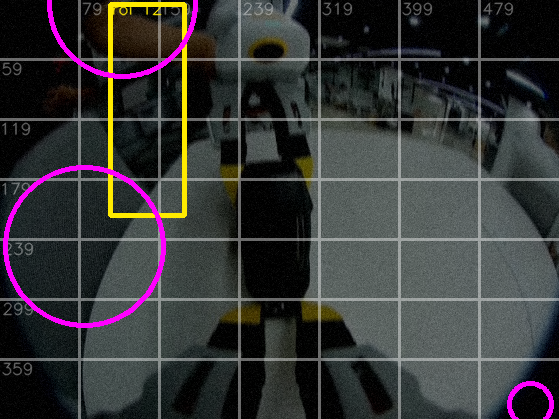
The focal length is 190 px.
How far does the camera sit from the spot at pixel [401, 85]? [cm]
Roughly 367.7 centimetres.

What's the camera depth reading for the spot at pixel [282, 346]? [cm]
The camera is 10.7 centimetres from the spot at pixel [282, 346].

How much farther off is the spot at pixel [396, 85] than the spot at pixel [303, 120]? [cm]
It's 337.1 centimetres deeper.

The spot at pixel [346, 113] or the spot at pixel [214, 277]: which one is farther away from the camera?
The spot at pixel [346, 113] sits farther back.

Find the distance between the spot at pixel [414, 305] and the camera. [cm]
Estimated at 11.9 centimetres.

